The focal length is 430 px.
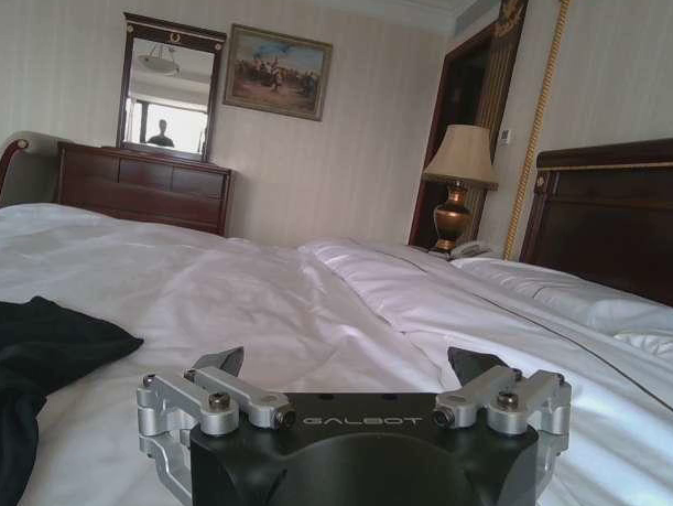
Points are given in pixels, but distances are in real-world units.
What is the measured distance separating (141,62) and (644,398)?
3686mm

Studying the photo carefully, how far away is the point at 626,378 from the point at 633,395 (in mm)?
44

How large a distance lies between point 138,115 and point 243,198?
3.361ft

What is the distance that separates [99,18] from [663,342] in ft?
12.753

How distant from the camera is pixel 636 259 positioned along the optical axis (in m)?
1.488

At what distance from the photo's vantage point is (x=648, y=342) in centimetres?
90.5

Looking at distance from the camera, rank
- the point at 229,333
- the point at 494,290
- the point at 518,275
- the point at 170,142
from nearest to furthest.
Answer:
the point at 229,333
the point at 494,290
the point at 518,275
the point at 170,142

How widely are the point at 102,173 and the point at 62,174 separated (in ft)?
0.871

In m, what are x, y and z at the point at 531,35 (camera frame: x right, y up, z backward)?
(1.073, 1.195, -2.391)

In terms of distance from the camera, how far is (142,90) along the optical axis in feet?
10.744

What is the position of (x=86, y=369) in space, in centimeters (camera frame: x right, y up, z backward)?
(-27.9, -13.1, -47.1)

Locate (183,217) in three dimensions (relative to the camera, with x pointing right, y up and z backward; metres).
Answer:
(-1.094, 0.251, -3.058)

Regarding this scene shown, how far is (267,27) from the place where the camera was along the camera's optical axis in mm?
3388

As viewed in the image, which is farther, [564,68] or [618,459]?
[564,68]

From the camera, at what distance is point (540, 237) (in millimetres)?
1990

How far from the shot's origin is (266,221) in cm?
363.5

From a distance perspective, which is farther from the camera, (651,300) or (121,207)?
(121,207)

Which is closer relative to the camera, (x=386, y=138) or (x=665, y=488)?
(x=665, y=488)

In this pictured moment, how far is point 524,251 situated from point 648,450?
1767 millimetres

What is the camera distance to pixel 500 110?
8.488ft

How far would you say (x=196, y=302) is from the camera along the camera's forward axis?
0.741 m

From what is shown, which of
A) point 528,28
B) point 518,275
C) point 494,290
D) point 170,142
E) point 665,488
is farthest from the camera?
point 170,142

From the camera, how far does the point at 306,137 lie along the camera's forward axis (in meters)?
3.577
